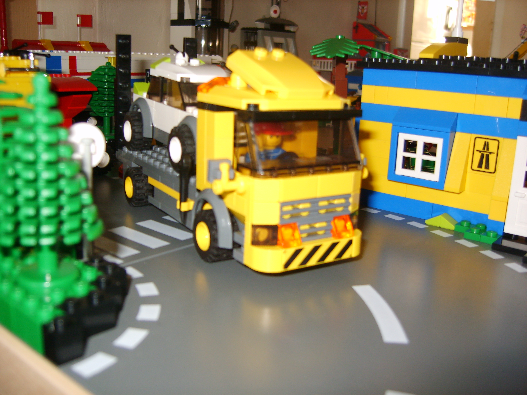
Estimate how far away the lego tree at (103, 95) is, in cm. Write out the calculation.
Edges: (109, 62), (106, 138)
Physical size ≈ 5.8 cm
Size in the image = √((109 − 106)² + (138 − 62)²) = 76 px
Focal length ≈ 530 px
Depth = focal length × physical size ÷ size in the image = 530 × 5.8 ÷ 76 = 40.4 cm
